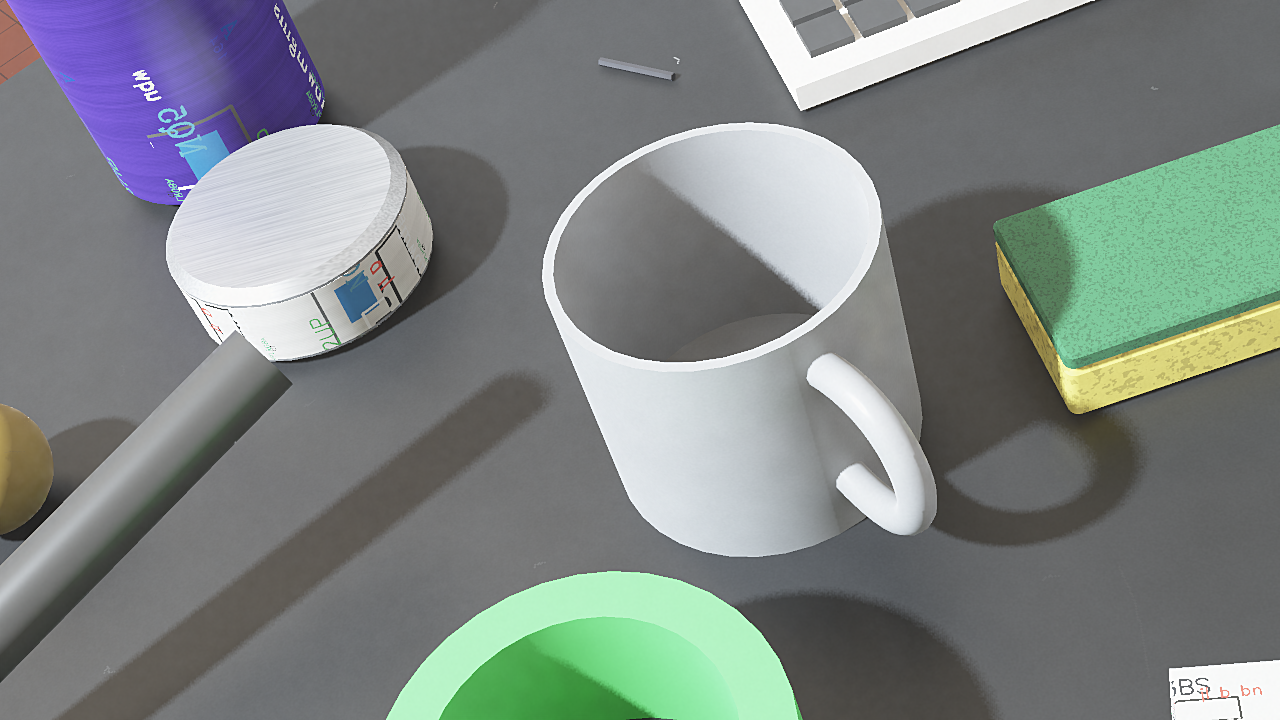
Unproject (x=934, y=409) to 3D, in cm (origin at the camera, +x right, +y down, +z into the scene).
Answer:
(8.4, 1.4, 50.7)

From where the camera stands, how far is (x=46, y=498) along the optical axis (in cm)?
57.4

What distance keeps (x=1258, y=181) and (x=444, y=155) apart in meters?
0.283

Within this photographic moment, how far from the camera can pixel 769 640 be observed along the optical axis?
1.542 ft

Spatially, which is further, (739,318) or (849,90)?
(849,90)

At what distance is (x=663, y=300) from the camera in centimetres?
52.7

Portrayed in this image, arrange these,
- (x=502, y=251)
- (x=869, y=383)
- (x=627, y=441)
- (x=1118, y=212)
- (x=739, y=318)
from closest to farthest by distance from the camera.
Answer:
1. (x=869, y=383)
2. (x=627, y=441)
3. (x=1118, y=212)
4. (x=739, y=318)
5. (x=502, y=251)

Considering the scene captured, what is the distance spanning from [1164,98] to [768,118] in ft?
0.428

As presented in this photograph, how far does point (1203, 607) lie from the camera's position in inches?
17.50

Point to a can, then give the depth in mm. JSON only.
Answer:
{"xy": [301, 240], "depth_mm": 572}

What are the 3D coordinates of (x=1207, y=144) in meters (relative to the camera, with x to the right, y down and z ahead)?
(0.176, -0.067, 0.550)

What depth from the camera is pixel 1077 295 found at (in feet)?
1.599

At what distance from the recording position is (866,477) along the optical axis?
1.534 feet

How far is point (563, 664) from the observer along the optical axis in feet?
1.453

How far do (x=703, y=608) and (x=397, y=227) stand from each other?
206 millimetres

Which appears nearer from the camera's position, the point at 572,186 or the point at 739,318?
the point at 739,318

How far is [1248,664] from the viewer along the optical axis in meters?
0.393

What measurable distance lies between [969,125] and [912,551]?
169 millimetres
